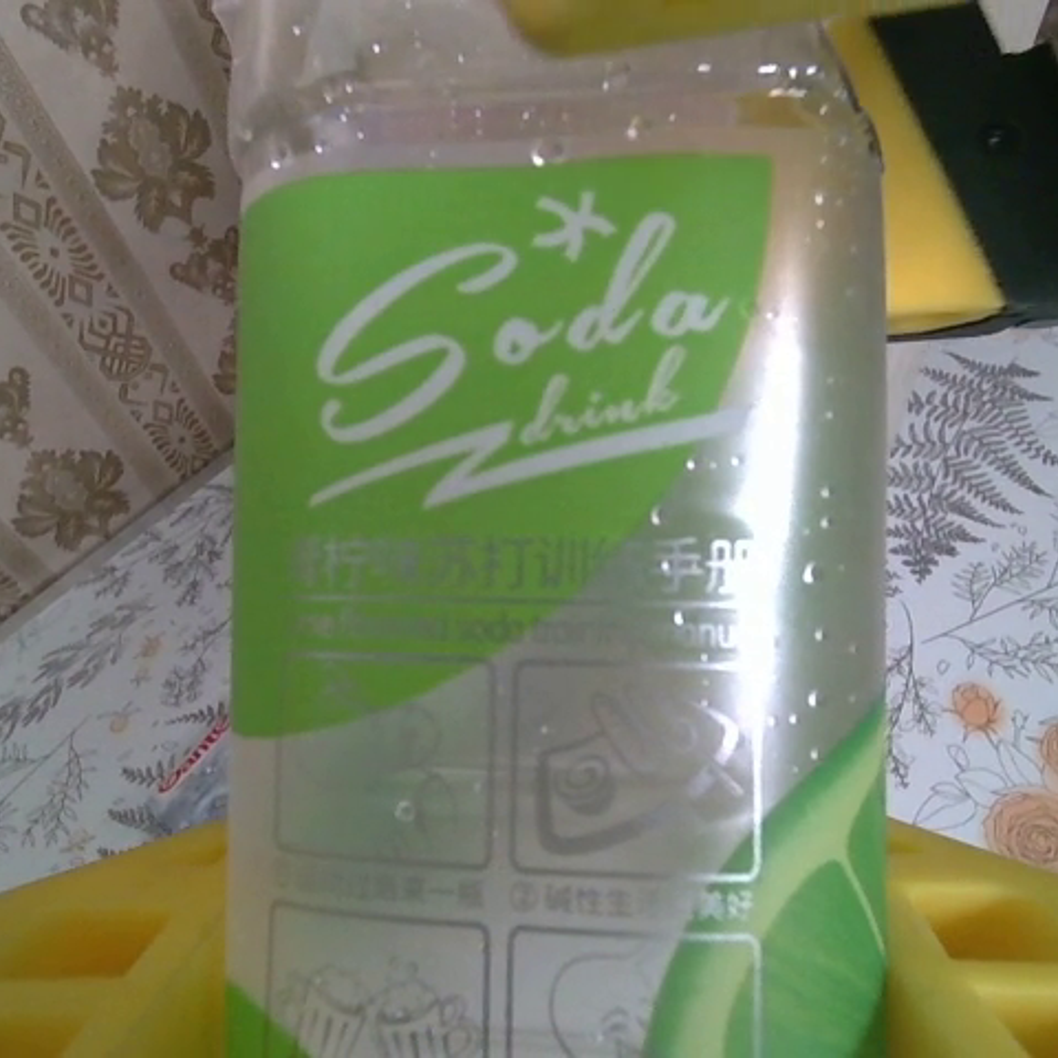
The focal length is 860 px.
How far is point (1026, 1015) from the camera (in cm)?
5.7
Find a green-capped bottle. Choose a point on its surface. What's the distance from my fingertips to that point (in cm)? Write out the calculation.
Where the fingertips would meet: pixel (531, 844), depth ≈ 9.4 cm
Green-capped bottle: pixel (558, 594), depth ≈ 5.7 cm
Forward = object depth − fingertip depth = 5.7 − 9.4 = -3.7 cm
Right of the fingertips ≈ 0.1 cm
Down from the fingertips ≈ -3.0 cm
Straight-line distance = √(forward² + right² + down²) = √((-3.7)² + 0.1² + (-3.0)²) = 4.8 cm
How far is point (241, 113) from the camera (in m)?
0.07
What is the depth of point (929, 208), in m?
0.14
